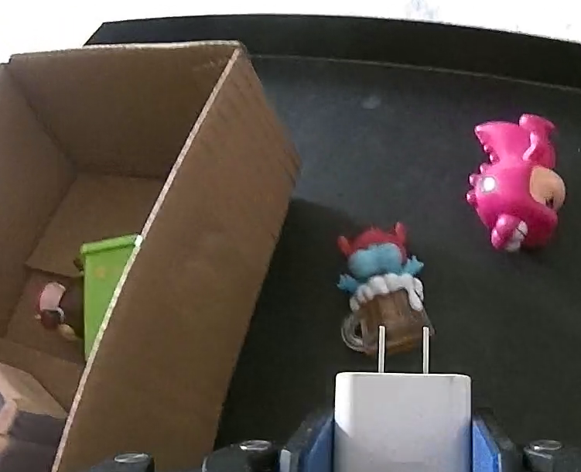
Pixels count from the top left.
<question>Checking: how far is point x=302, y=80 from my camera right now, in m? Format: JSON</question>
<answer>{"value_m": 0.336}</answer>
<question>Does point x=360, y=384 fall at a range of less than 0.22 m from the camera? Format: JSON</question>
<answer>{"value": true}</answer>
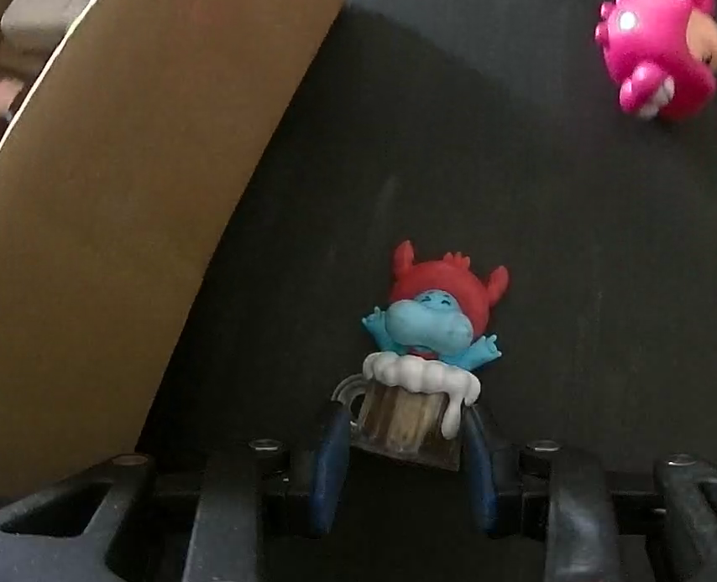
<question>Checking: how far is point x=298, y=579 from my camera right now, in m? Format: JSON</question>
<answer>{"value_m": 0.156}</answer>
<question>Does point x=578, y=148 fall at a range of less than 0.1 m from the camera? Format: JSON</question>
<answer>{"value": false}</answer>
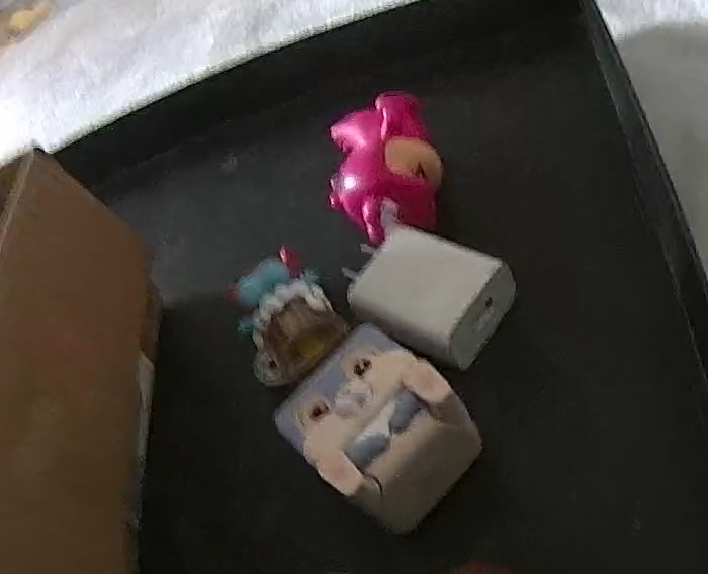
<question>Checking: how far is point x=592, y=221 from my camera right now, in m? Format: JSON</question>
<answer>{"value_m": 0.259}</answer>
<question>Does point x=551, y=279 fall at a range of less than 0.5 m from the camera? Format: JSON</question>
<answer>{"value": true}</answer>
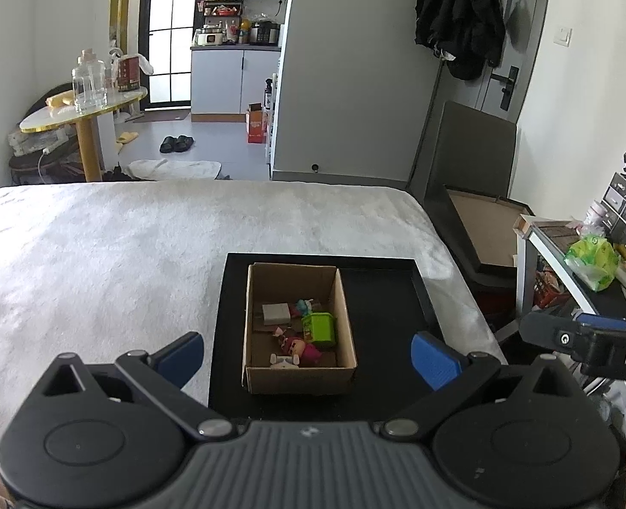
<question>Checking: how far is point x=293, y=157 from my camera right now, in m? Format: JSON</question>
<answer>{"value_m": 1.856}</answer>
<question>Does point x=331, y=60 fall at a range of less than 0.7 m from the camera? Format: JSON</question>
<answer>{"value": false}</answer>
